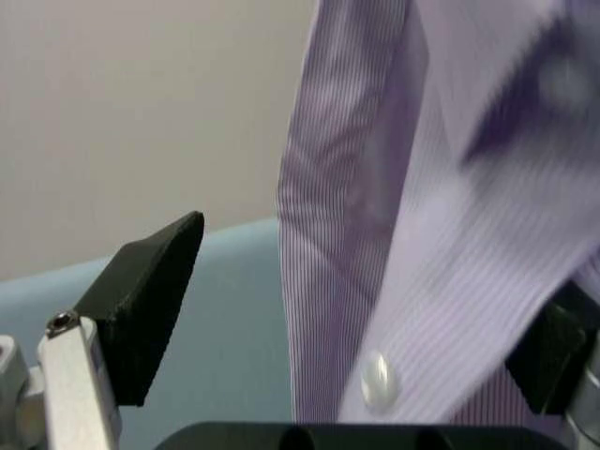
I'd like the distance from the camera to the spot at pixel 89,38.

70.1 cm.

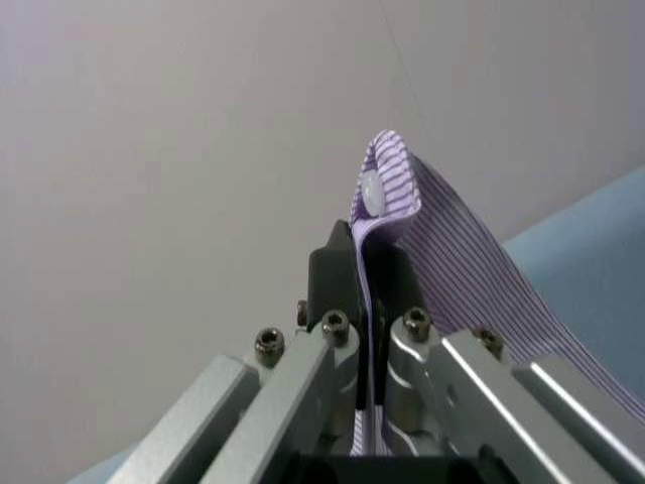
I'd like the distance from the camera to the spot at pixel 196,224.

74.6 cm.

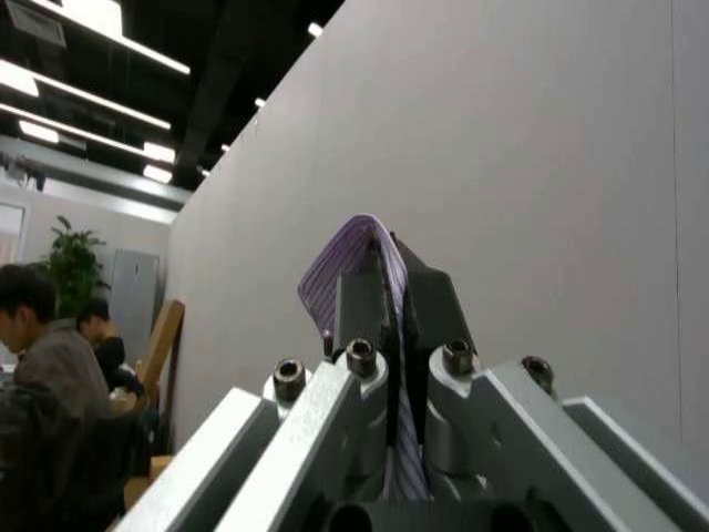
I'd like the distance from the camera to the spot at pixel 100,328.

250.0 cm.

